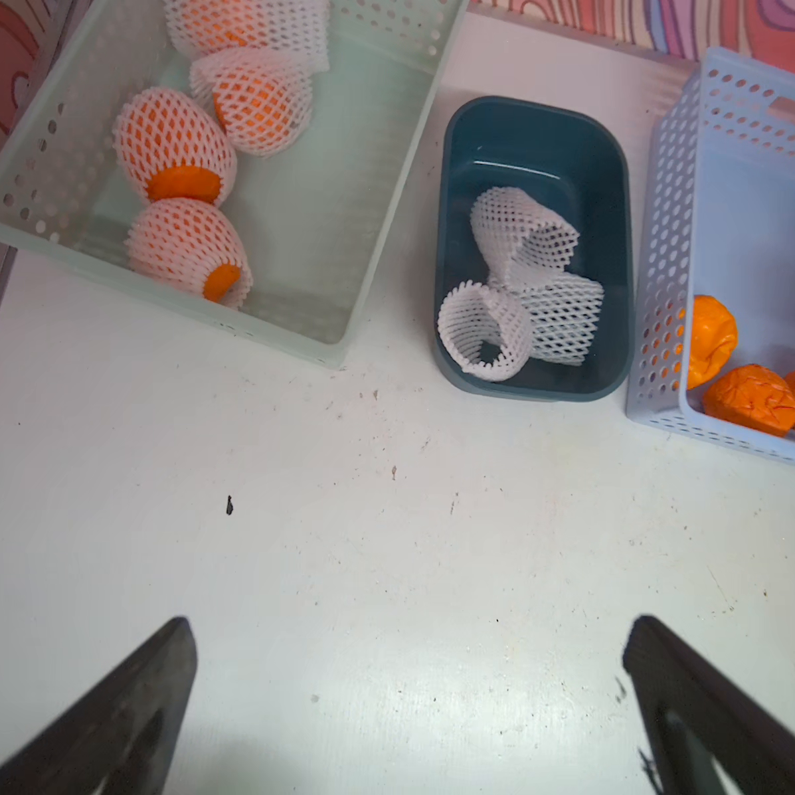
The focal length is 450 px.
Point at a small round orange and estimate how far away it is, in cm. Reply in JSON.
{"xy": [715, 336], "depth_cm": 38.1}
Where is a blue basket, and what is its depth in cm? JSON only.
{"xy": [790, 178], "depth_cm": 49.4}
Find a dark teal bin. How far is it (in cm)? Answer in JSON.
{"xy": [534, 147], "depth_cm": 42.1}
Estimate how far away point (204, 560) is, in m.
0.335
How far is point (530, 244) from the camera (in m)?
0.335
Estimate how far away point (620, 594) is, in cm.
37.7
